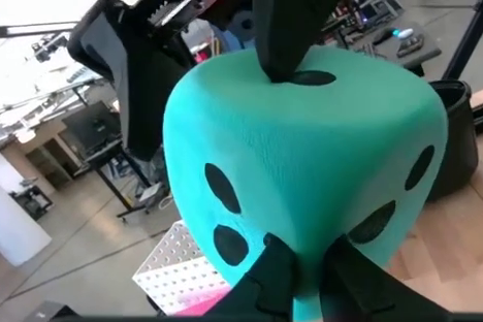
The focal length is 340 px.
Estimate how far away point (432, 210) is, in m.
0.489
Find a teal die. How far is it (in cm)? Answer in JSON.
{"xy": [304, 157], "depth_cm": 8.6}
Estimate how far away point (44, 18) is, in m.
3.622
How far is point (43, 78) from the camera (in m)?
4.497
